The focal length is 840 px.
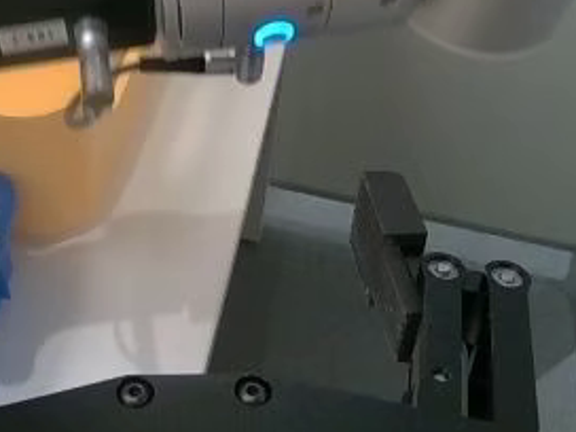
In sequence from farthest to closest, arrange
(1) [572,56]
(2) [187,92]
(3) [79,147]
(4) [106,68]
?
(1) [572,56] → (2) [187,92] → (3) [79,147] → (4) [106,68]

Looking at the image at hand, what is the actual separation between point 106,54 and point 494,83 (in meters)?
0.82

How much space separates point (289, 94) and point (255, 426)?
3.126 feet

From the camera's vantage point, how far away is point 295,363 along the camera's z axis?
3.850 ft

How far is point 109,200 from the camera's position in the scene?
0.47 metres

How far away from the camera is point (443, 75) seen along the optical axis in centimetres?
99.8

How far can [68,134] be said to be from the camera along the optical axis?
1.195ft

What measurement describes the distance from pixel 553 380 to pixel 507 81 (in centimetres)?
42.3

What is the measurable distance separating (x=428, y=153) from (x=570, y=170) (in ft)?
0.56

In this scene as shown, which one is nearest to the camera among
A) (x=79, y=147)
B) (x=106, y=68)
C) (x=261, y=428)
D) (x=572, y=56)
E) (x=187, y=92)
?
(x=261, y=428)

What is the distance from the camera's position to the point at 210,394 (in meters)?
0.12

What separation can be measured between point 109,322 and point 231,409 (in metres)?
0.32

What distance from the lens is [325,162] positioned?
3.794 ft

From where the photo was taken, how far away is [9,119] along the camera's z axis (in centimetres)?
34.3

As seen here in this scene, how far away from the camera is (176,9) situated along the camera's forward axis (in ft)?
0.78

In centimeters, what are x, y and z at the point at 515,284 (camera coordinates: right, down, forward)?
(3.9, 1.1, 15.6)

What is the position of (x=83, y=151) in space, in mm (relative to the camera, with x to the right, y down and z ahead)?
(-97, -30, 386)

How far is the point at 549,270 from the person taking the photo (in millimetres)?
1286

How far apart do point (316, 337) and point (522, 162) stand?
35.9 cm

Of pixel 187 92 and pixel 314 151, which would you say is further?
pixel 314 151

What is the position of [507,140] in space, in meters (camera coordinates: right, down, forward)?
(0.264, -0.095, 1.076)

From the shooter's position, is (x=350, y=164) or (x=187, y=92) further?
(x=350, y=164)

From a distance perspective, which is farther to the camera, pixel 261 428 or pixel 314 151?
pixel 314 151
